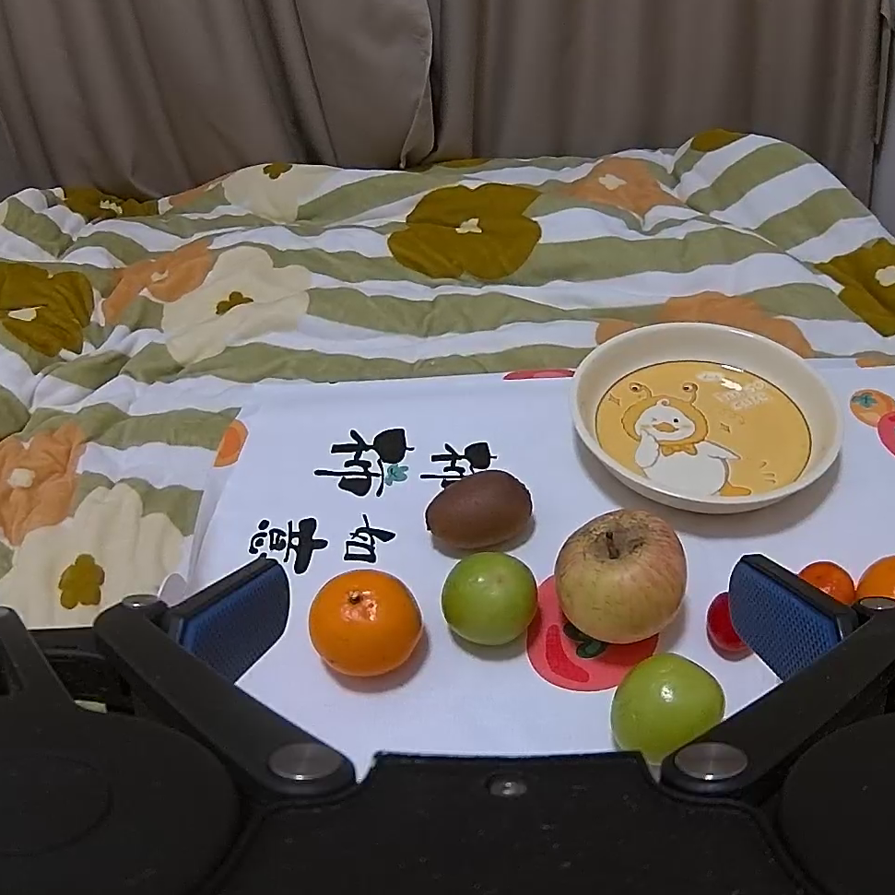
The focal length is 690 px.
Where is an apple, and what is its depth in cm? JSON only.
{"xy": [622, 568], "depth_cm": 33.4}
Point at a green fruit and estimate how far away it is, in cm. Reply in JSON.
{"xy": [489, 594], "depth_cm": 35.0}
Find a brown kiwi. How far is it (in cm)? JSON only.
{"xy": [484, 510], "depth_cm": 41.1}
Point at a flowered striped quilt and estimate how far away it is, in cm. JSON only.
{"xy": [115, 331], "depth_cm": 97.8}
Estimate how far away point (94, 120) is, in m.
1.318
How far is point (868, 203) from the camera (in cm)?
145.9
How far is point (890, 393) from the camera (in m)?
0.518
